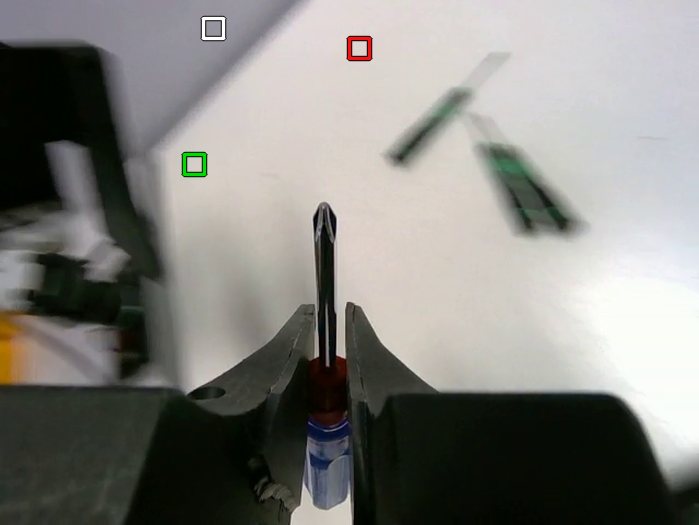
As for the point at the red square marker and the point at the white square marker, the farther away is the point at the white square marker.
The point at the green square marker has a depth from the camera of 68.0 centimetres.
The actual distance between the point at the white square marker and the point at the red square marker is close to 26.9 centimetres.
